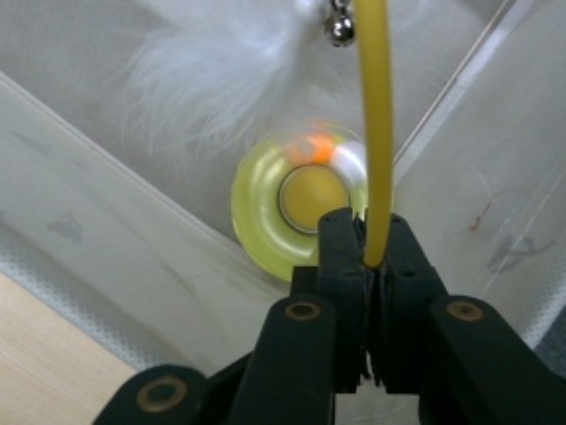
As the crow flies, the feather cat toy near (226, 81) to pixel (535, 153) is 19.5 centimeters.
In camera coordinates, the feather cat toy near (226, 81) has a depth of 27.6 centimeters.
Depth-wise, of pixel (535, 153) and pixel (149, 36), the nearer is pixel (535, 153).
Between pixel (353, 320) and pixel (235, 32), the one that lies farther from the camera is pixel (235, 32).
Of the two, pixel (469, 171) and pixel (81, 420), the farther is pixel (81, 420).
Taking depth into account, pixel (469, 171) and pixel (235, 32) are 17.5 centimeters apart.
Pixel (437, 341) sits 6.7 centimeters from the camera.
